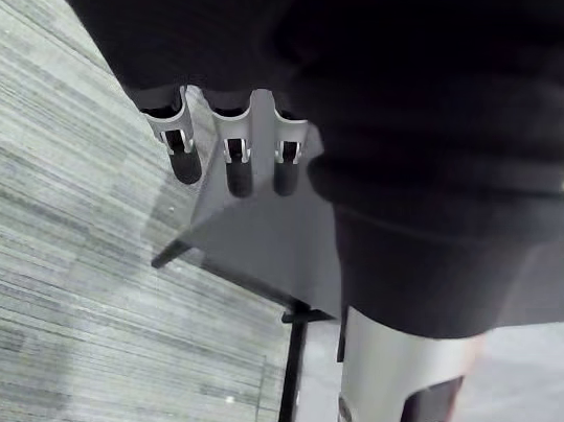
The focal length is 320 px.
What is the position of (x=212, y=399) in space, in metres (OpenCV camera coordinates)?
(-0.152, 0.417, 0.671)

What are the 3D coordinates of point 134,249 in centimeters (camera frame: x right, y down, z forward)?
(-30.6, 8.1, 66.6)

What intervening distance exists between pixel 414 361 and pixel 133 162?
76.3cm

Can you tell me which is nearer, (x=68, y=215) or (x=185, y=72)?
(x=185, y=72)

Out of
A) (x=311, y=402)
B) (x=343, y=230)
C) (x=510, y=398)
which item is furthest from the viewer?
(x=311, y=402)

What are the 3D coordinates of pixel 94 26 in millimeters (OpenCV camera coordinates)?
(-39, -38, 71)

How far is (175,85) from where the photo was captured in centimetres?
9.1

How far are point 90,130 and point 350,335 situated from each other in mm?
762

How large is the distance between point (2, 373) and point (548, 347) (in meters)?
0.84

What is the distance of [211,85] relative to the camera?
0.08 meters

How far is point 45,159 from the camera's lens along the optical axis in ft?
2.02

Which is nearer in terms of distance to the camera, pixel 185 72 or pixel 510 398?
pixel 185 72

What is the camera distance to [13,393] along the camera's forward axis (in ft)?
1.58

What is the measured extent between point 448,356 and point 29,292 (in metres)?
0.67

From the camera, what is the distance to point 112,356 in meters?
0.58

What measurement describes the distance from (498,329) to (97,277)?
730 millimetres

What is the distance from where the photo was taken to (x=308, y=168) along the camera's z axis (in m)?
0.07

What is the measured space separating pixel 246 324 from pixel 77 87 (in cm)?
64.2

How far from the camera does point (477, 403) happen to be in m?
0.48

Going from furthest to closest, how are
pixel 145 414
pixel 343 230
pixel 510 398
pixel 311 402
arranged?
pixel 311 402 > pixel 145 414 > pixel 510 398 > pixel 343 230

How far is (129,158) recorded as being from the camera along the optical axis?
2.359 feet

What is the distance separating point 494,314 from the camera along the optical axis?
58 millimetres
